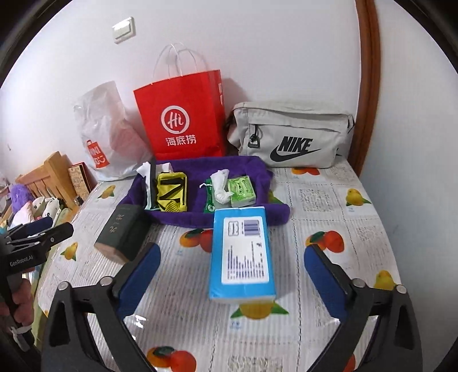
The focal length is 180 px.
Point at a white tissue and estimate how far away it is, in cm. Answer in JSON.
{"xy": [218, 178], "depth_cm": 39.7}
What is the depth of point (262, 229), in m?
0.271
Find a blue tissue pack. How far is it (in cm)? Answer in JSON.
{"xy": [240, 266], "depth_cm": 22.8}
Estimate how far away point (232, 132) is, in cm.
48.6
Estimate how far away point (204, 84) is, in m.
0.365
